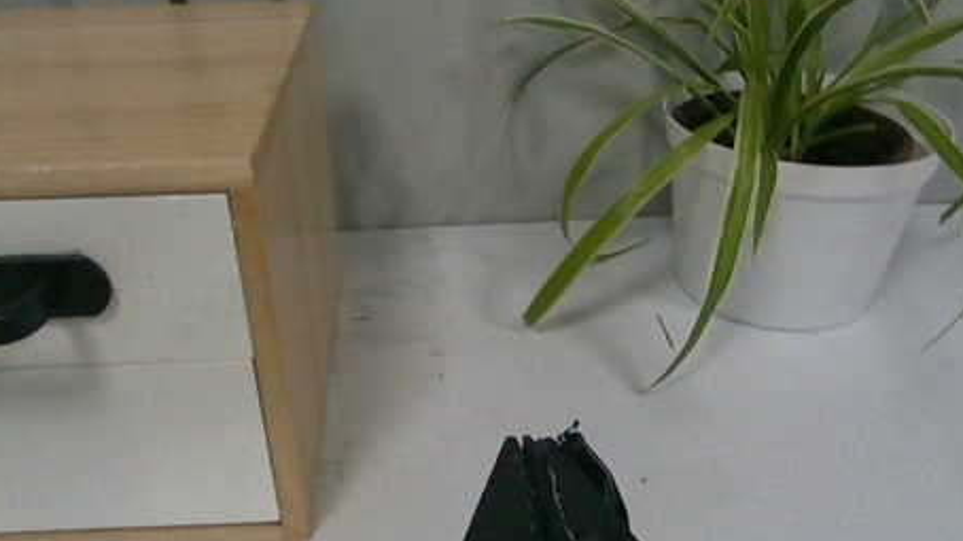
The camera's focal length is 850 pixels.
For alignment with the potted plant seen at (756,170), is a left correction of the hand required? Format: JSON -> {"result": false}
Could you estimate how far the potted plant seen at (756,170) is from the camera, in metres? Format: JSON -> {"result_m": 0.484}
